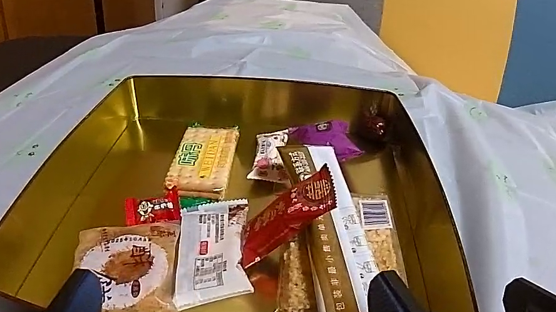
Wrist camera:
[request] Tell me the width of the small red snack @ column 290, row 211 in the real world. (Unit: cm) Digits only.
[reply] 2.5
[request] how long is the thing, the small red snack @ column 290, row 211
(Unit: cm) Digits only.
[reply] 6.8
